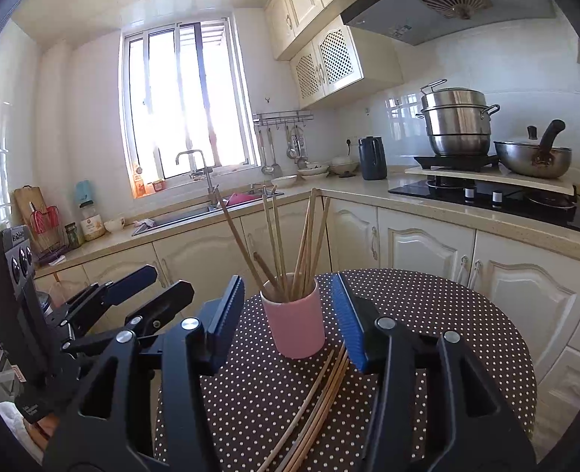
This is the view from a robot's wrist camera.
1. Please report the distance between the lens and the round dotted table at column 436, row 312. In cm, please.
32.3 centimetres
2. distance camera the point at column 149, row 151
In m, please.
1.330 metres
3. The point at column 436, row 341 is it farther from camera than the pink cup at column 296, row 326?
no
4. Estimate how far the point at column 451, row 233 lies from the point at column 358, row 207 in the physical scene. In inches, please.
17.4 inches
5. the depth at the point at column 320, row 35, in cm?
101.2 centimetres
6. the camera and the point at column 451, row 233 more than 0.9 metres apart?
no
